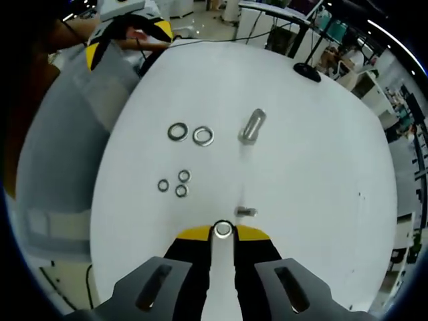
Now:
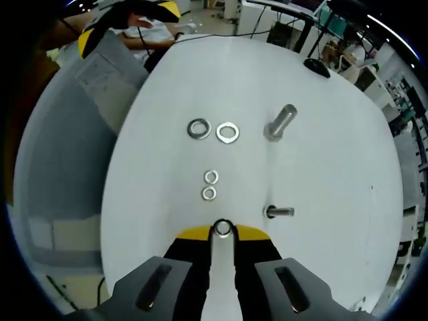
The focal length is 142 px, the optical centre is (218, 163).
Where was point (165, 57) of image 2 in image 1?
[157, 63]
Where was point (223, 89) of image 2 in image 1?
[205, 95]
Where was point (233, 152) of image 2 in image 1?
[208, 154]
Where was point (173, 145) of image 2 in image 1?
[155, 146]
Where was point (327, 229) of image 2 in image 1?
[304, 233]
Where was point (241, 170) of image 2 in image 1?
[214, 171]
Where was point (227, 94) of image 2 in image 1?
[208, 100]
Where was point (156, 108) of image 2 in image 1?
[143, 112]
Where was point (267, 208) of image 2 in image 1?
[238, 208]
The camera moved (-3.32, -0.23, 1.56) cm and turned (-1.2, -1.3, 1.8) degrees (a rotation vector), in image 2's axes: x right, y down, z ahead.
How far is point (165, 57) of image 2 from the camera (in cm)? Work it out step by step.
Same point in image 1: (157, 63)
Lens distortion: too large to triangulate
Depth by eye ≈ 27.6 cm
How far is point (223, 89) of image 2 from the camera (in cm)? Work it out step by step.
Same point in image 1: (205, 95)
Lens distortion: too large to triangulate
Depth by eye ≈ 23.7 cm
